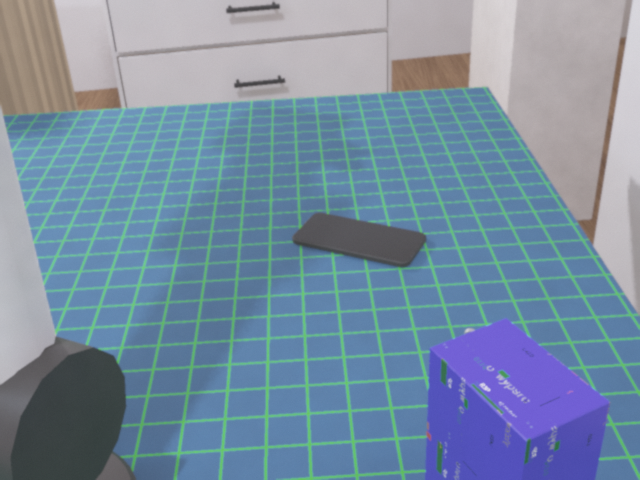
d(the phone at <360, 239>, point <542, 405>) (millimetres) = 497
the phone at <360, 239> depth from viewpoint (millimetres) = 924
point <283, 44> to point <411, 178> dist (millimetres) = 793
extra depth of point <149, 440> over point <534, 385> (millimetres) = 214
